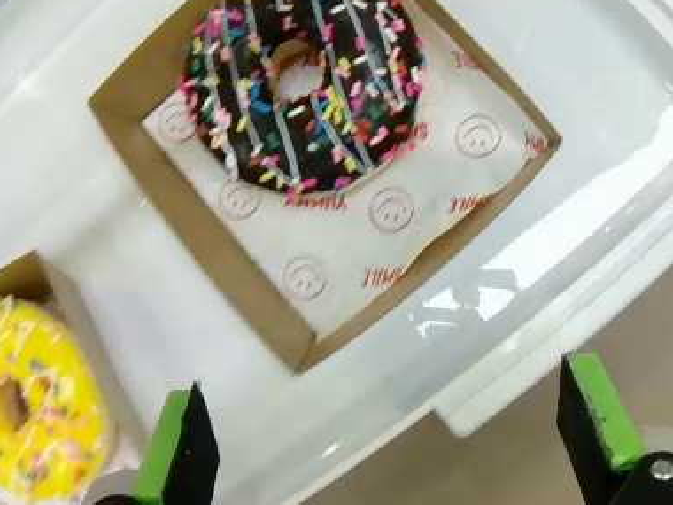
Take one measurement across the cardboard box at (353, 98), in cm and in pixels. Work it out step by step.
Real span ≈ 13.2 cm
Edges: (185, 246), (449, 15)
Span in the image = √((449 − 185)² + (246 − 15)²) = 351 px
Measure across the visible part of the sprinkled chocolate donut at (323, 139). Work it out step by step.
Real span ≈ 8.9 cm
Edges: (189, 47), (417, 100)
Span in the image = √((417 − 189)² + (100 − 47)²) = 234 px
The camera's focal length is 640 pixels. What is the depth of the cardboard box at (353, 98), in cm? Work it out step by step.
Depth = focal length × real span / span in the image = 640 × 13.2 / 351 = 24.1 cm
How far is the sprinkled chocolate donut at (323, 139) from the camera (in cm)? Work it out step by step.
Depth = focal length × real span / span in the image = 640 × 8.9 / 234 = 24.3 cm
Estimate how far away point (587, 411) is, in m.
0.113
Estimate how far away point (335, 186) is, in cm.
23.4
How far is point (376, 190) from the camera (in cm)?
25.8
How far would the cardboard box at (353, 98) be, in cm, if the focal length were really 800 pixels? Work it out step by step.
Depth = focal length × real span / span in the image = 800 × 13.2 / 351 = 30.1 cm
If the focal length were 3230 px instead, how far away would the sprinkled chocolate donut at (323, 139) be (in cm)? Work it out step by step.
Depth = focal length × real span / span in the image = 3230 × 8.9 / 234 = 122.9 cm
